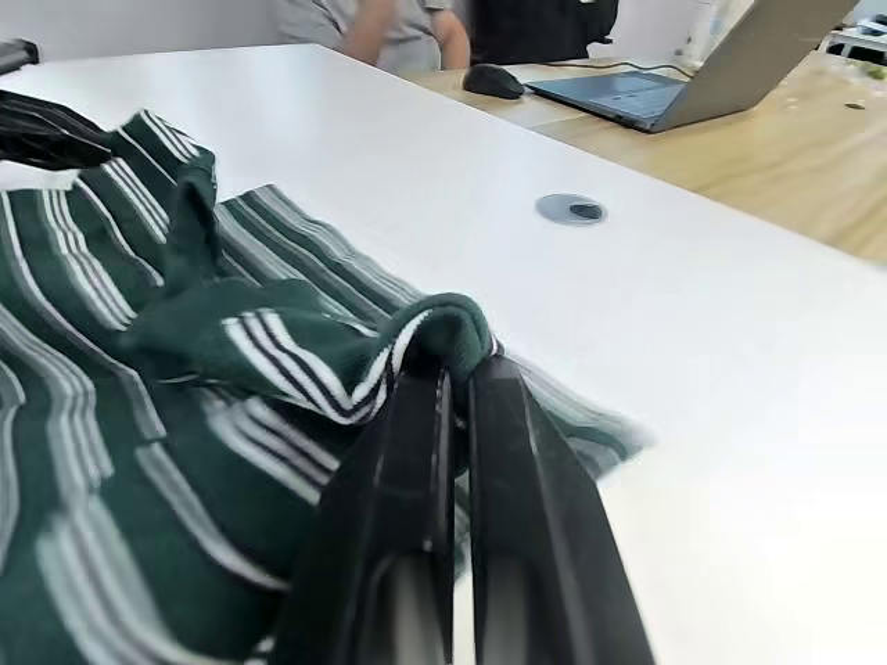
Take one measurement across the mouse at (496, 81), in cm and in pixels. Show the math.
Actual size ~ 9.6 cm
Edge pixels: (465, 76), (523, 86)
Apparent size = sqrt((523 - 465)**2 + (86 - 76)**2) = 59 px
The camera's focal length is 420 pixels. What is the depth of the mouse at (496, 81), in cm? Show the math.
Distance = focal length * actual size / apparent size = 420 * 9.6 / 59 = 68.3 cm
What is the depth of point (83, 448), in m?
0.15
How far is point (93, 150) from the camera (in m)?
0.28
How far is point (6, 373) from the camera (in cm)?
17.2
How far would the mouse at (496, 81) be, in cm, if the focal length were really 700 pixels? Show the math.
Distance = focal length * actual size / apparent size = 700 * 9.6 / 59 = 113.9 cm
